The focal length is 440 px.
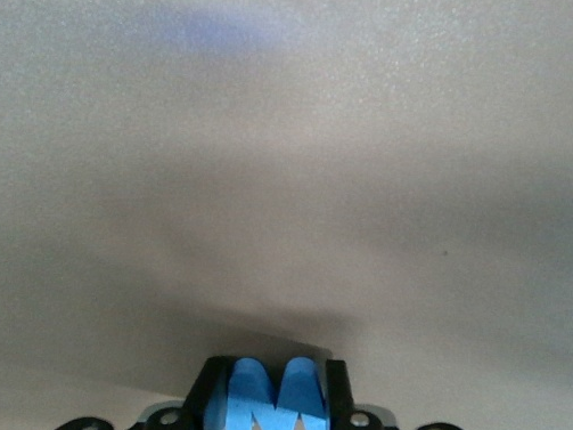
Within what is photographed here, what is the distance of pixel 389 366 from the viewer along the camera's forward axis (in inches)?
6.26

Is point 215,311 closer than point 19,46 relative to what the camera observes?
No

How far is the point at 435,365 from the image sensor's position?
0.160 m

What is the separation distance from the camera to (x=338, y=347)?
0.155m

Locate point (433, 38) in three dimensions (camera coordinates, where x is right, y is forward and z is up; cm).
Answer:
(4.1, 12.4, 5.0)

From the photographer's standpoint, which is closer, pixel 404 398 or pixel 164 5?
pixel 164 5

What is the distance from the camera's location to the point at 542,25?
12.4 centimetres

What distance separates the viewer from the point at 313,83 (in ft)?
0.415

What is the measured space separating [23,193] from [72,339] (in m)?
0.051

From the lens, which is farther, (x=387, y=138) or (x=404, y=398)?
(x=404, y=398)

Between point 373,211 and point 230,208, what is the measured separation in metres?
0.045

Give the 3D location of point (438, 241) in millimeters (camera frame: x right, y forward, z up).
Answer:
(50, 144, -9)

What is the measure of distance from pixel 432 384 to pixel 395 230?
0.066 m

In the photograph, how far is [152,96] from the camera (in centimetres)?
12.6

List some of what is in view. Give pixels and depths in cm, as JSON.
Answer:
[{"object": "blue letter", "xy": [276, 403], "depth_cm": 14.4}]

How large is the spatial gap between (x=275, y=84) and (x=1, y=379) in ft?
0.445

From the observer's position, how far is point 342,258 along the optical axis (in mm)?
144

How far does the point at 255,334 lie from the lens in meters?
0.152
